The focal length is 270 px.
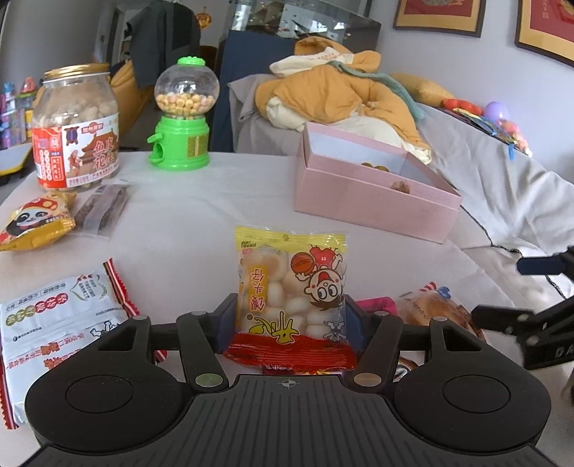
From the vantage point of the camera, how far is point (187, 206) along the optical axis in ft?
0.829

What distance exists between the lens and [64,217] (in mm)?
152

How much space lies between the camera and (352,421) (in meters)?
0.046

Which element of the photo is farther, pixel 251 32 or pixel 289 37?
pixel 289 37

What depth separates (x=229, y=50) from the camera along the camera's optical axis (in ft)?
3.851

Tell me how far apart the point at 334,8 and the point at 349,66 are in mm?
755

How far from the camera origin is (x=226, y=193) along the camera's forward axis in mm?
290

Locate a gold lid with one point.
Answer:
(76,71)

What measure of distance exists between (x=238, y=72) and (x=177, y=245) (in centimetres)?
142.2

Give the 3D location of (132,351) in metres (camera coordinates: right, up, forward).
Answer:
(-0.047, -0.034, 0.066)

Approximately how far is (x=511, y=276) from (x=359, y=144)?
432 mm

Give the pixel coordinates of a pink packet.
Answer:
[377,305]

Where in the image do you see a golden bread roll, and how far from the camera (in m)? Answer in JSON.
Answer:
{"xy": [436, 309], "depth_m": 0.171}

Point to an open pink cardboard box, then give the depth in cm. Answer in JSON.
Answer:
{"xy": [373, 198], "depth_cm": 27.5}

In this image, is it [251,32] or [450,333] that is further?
[251,32]

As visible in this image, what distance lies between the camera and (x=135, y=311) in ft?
0.433

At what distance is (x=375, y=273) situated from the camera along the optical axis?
0.742ft

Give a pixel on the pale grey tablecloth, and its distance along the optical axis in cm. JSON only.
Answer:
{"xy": [201, 208], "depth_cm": 25.3}

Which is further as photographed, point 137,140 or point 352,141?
point 137,140

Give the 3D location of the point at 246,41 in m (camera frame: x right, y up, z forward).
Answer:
(-0.224, 1.062, 1.164)

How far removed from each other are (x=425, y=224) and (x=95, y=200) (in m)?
0.357

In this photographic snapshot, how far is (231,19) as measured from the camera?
118.2cm
